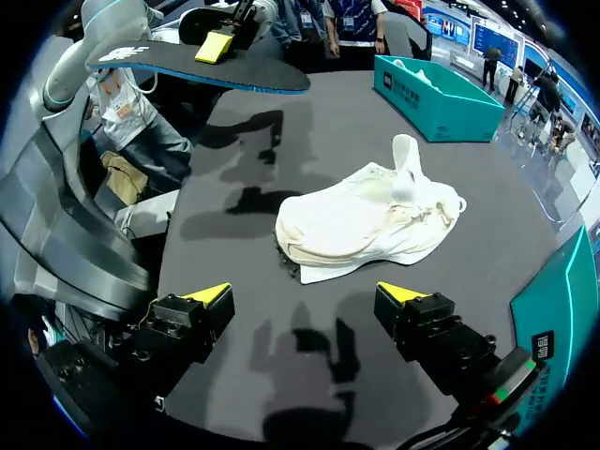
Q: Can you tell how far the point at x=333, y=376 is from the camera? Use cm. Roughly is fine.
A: approx. 19 cm
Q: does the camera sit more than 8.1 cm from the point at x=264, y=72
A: yep
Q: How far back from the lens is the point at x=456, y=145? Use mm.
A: approx. 389 mm
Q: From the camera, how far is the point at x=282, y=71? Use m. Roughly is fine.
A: approx. 0.17 m
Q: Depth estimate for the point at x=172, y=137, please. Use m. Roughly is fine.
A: approx. 0.95 m
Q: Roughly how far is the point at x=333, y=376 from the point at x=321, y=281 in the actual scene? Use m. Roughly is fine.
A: approx. 0.13 m
